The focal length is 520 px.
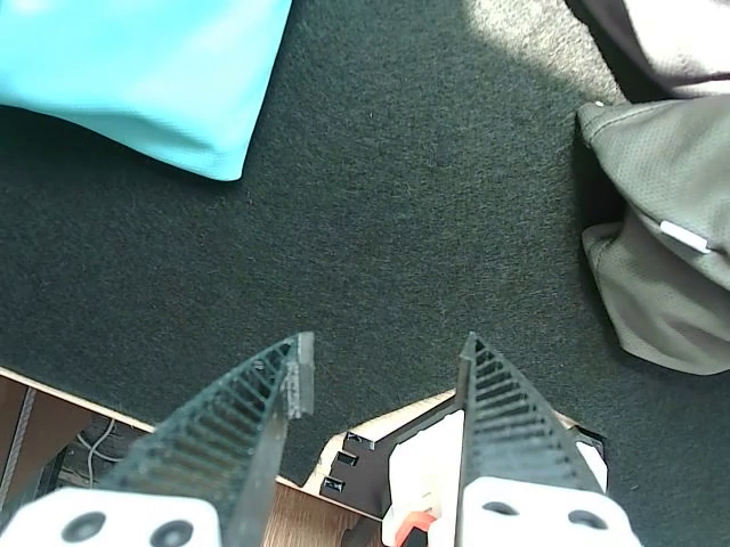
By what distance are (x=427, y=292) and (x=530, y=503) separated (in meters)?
0.155

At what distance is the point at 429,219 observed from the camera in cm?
22.1

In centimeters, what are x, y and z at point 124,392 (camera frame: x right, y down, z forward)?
(-11.4, 6.3, 26.1)

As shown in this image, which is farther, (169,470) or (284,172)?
(284,172)

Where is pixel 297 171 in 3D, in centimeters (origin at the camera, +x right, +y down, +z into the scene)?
(-2.4, -4.0, 22.1)

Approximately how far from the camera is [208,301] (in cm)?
24.2

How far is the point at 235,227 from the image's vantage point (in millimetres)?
231

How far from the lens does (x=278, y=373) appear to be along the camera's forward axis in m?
0.114

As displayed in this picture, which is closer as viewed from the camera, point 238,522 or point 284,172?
point 238,522

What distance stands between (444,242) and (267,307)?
0.281 ft

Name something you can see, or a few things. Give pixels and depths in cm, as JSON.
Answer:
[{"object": "worktop", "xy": [376, 172], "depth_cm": 21.8}, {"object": "grey shirt", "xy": [662, 205], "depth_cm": 17.5}, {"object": "teal shirt", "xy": [148, 67], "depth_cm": 18.1}]

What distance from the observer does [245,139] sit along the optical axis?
21.0cm

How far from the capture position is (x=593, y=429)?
0.238 meters

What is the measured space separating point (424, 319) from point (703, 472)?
146 millimetres

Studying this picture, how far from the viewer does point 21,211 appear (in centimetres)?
24.0

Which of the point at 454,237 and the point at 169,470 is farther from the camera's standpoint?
the point at 454,237

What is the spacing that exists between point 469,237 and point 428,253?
1.9cm

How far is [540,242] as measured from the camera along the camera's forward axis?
21.8 cm
